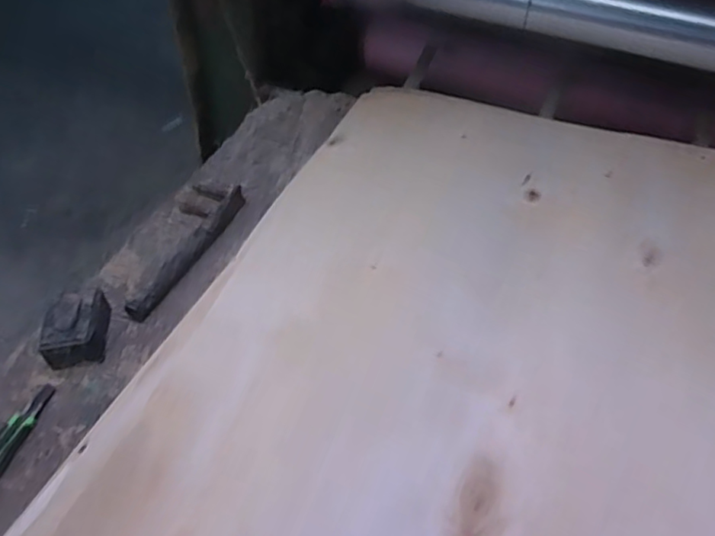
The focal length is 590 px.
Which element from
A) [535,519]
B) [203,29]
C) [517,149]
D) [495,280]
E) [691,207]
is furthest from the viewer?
[203,29]

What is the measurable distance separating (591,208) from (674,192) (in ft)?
0.562

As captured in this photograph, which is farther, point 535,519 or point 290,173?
point 290,173

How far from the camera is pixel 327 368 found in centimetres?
77.2

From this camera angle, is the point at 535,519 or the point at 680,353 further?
the point at 680,353

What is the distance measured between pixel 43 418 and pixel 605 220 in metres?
0.925

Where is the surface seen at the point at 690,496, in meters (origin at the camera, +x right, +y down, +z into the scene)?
(0.391, 0.267, 0.674)

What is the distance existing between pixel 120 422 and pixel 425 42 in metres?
1.182

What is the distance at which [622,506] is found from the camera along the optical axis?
2.208 feet

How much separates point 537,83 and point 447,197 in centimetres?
53.3

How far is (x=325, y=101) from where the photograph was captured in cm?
135.3

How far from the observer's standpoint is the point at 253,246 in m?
0.951

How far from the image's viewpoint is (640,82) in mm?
1440

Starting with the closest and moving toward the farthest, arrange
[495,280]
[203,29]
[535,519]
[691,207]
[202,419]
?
[535,519], [202,419], [495,280], [691,207], [203,29]

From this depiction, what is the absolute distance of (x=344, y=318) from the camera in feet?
2.729

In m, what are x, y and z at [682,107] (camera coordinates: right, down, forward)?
(0.791, -0.390, 1.395)

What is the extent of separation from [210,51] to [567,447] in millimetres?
1135

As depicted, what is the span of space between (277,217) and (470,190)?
0.345 meters

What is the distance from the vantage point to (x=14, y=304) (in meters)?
1.838

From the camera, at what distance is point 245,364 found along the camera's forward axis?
0.780 meters

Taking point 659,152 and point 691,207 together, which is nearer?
point 691,207

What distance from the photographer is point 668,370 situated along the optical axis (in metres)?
0.792

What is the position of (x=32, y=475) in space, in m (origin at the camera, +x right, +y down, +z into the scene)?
(-0.409, 0.261, 0.757)
